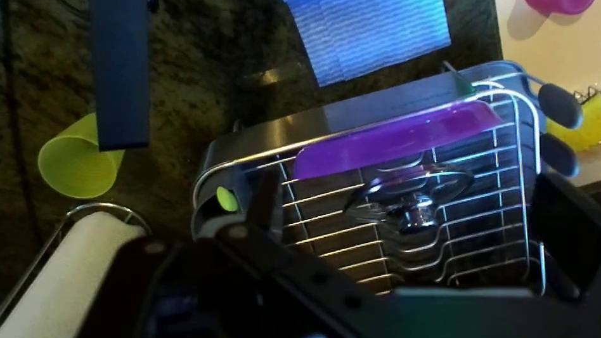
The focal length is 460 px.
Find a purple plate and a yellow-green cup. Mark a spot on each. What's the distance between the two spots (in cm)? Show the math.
Purple plate: pixel (396, 141), depth: about 32.8 cm
Yellow-green cup: pixel (79, 162), depth: about 49.9 cm
Gap across the image: about 31.2 cm
Depth gap = 49.9 - 32.8 = 17.1 cm
Total distance = sqrt(gap across the image^2 + depth gap^2) = sqrt(31.2^2 + 17.1^2) = 35.6 cm
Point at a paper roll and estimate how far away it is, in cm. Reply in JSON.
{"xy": [60, 302], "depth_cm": 46.8}
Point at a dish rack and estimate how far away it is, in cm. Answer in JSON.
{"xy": [434, 92], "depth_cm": 46.0}
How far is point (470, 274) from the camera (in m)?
0.636
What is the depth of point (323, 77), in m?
0.538
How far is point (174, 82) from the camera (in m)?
0.533
